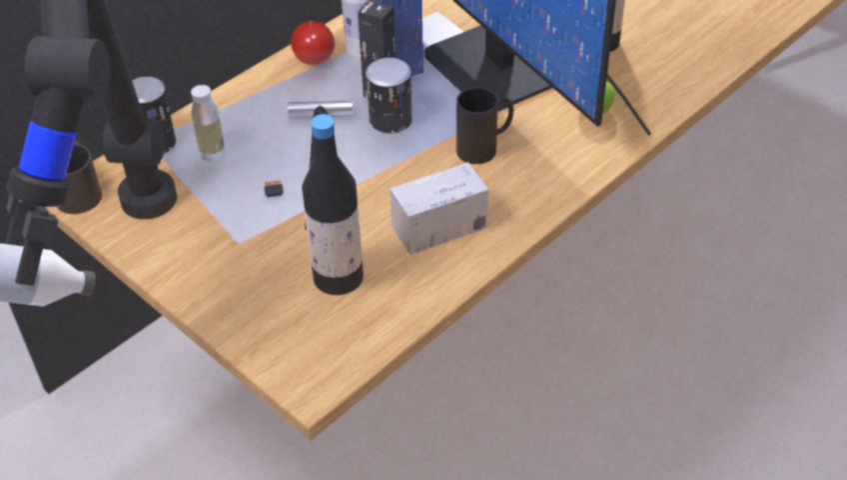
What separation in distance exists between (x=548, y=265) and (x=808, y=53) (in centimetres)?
116.7

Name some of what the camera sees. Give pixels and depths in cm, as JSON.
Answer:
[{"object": "mug", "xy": [479, 124], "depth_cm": 185.4}, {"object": "box", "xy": [438, 208], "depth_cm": 173.2}]

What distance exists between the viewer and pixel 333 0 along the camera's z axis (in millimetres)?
2614

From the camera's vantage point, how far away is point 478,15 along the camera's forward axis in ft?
6.72

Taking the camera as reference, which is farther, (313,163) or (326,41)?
(326,41)

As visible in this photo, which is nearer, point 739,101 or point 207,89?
point 207,89

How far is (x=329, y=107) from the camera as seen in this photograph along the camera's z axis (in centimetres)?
198.9

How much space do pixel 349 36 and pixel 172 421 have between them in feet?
3.13

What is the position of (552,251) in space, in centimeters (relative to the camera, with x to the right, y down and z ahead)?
(31.7, 2.8, 284.8)

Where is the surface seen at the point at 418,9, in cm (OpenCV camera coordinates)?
(-0.9, -39.4, 198.8)

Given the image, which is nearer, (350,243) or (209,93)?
(350,243)

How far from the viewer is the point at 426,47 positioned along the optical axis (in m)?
2.13

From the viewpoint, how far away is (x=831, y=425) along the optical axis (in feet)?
8.12

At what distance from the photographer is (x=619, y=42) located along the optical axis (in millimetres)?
2129

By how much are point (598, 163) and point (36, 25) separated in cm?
101.9

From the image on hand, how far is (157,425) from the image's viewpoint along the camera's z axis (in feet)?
8.22

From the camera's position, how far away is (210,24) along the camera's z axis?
7.785 ft

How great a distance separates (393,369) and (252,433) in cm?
93.0
